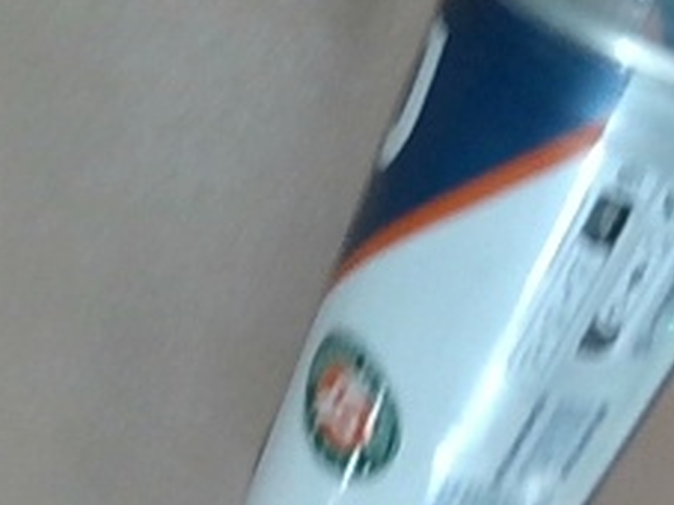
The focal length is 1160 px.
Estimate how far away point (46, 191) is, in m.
0.268
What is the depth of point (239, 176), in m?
0.265
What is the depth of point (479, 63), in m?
0.187
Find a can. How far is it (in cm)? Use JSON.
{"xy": [619, 105], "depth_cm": 17.8}
